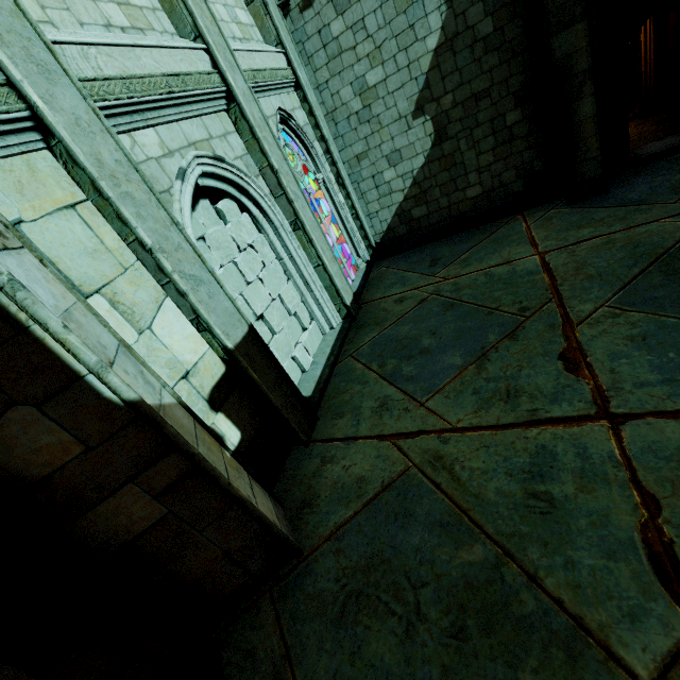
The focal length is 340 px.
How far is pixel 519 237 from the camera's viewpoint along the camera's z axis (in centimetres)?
743

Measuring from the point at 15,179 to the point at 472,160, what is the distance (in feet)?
28.2

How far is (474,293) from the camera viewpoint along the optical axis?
6504 mm

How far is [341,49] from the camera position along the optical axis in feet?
25.6

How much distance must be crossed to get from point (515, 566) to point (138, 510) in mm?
3307

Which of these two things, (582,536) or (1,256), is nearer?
(1,256)

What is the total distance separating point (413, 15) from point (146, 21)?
5.43 meters

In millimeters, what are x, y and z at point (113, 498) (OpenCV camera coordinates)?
(-1892, 1325, 2836)

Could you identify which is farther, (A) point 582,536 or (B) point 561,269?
(B) point 561,269

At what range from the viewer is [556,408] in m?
3.91

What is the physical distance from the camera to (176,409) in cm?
338

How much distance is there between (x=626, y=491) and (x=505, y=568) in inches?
50.3

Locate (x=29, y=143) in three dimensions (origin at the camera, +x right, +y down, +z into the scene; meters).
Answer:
(-2.81, -1.77, 3.08)

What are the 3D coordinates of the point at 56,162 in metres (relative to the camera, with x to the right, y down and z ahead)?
(-2.73, -1.72, 3.28)

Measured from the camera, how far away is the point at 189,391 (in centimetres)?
402

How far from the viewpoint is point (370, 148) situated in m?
8.77

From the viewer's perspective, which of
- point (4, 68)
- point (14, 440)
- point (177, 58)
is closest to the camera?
point (14, 440)

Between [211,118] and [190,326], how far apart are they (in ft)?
11.8

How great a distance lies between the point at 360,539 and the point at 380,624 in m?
0.79

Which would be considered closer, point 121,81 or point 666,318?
point 121,81

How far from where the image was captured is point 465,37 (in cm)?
711

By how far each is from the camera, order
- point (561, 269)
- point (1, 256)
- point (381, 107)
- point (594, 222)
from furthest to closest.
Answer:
point (381, 107) > point (594, 222) > point (561, 269) > point (1, 256)

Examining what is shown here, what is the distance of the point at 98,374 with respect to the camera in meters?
2.47
